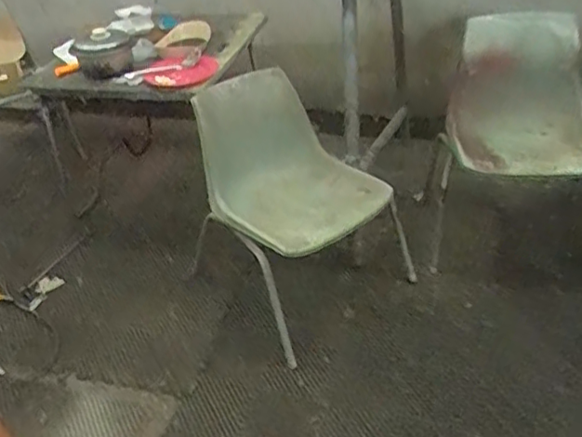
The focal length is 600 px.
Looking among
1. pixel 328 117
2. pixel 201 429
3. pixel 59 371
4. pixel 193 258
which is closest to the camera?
pixel 201 429

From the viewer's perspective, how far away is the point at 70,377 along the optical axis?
1769 millimetres

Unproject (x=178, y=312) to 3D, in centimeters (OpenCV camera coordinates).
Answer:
(-36.2, 30.3, 193.0)

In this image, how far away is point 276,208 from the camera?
1750 millimetres

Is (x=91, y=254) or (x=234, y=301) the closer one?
(x=234, y=301)

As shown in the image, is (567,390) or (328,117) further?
(328,117)

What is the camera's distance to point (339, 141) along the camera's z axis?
7.434 feet

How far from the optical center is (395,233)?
6.752 ft

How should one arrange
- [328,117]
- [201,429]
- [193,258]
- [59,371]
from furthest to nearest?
[328,117] > [193,258] > [59,371] > [201,429]

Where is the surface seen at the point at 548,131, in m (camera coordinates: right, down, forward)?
(0.788, -0.265, 1.838)

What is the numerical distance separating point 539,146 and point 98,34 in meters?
1.508

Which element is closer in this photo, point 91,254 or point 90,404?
point 90,404

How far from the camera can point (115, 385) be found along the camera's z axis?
1.752 meters

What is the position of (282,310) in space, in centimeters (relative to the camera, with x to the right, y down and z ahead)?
(-2.7, 28.0, 183.8)

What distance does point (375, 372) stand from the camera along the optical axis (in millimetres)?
1767

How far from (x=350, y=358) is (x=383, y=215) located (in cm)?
51.1

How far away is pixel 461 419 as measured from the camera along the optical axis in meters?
1.582

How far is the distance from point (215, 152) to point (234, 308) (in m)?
0.488

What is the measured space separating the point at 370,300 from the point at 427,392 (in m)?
0.371

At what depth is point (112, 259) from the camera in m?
2.227

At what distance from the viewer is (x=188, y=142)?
105.60 inches

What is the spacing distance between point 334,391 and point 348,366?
0.100 meters

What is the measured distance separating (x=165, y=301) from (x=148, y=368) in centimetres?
26.8
